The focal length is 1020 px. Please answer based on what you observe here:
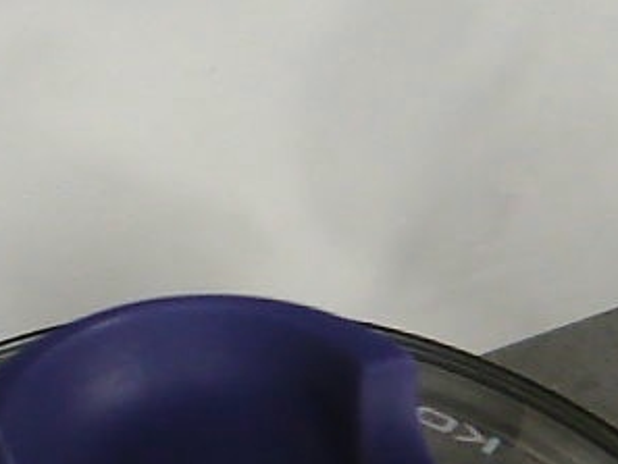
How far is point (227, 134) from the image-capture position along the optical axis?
0.379m

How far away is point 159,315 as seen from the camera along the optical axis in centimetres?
11.9

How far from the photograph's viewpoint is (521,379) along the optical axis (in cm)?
18.5

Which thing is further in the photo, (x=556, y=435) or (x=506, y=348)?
(x=506, y=348)

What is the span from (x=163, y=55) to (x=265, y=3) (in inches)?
1.63

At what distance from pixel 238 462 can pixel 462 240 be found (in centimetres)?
38.8

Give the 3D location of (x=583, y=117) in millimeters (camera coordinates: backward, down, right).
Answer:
(-492, -53, 126)

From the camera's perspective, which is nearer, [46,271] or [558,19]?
[46,271]

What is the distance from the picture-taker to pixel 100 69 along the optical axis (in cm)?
33.4

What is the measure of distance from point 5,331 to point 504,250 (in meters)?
0.253

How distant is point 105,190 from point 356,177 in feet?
0.378

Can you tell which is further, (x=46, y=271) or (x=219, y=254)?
(x=219, y=254)

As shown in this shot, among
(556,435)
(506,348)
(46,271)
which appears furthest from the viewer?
(506,348)

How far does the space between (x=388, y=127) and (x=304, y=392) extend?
0.316 meters

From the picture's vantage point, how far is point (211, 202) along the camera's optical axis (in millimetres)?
391

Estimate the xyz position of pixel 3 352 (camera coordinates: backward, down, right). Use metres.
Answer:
(-0.166, 0.020, -0.051)

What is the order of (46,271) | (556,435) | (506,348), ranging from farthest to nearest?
(506,348) → (46,271) → (556,435)

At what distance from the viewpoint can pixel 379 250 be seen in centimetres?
46.1

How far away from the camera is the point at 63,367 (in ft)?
0.369

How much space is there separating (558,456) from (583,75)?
0.326 m

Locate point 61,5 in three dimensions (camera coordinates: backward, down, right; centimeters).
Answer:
(-31.6, -7.1, -7.7)

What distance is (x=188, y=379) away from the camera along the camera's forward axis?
4.61 inches

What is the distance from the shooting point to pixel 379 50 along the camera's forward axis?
1.314ft
